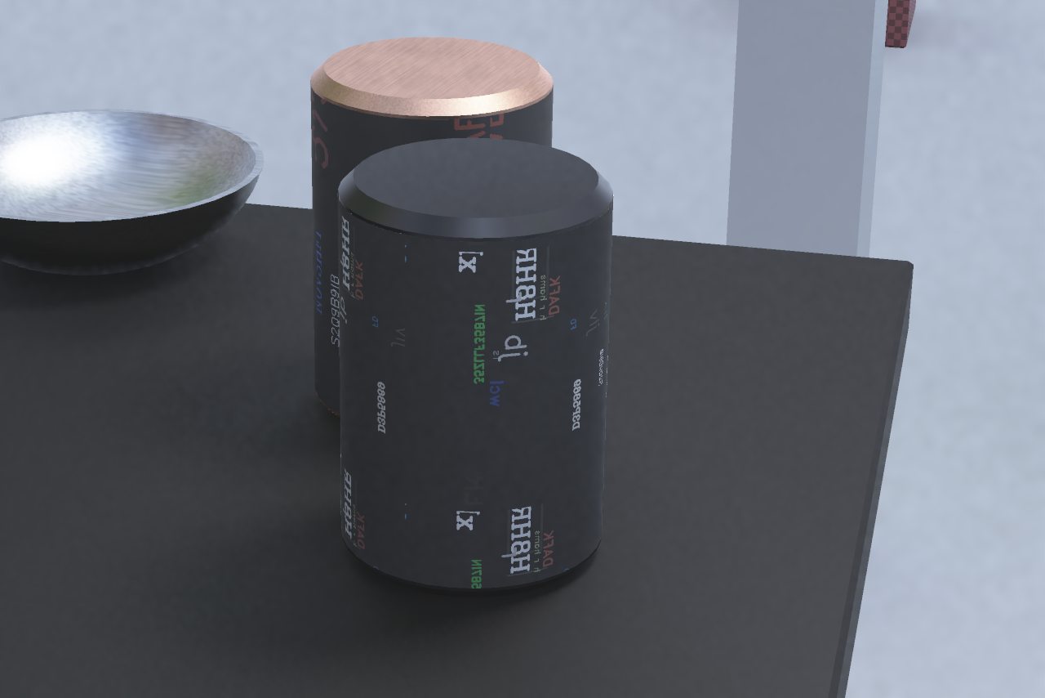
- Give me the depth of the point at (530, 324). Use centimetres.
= 66.9
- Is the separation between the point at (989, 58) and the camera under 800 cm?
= Yes.
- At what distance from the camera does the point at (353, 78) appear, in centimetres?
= 76.9
